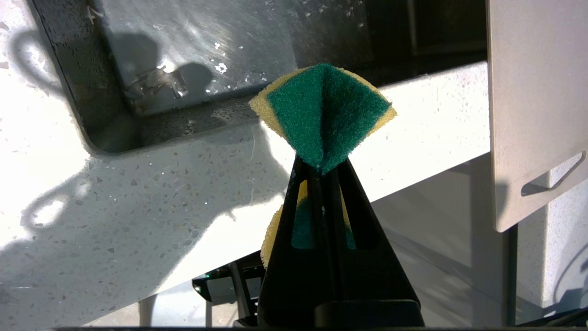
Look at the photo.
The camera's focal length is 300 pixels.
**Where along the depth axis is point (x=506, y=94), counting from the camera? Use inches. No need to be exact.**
It's about 13 in away.

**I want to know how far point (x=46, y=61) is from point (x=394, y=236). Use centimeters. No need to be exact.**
Around 80 cm, point to point.

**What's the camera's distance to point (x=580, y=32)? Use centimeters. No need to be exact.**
Looks like 35 cm.

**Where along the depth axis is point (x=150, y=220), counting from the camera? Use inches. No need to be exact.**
About 8 in from the camera.

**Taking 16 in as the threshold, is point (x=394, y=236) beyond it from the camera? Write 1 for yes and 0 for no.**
1

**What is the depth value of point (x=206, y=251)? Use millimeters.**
Maybe 215 mm.

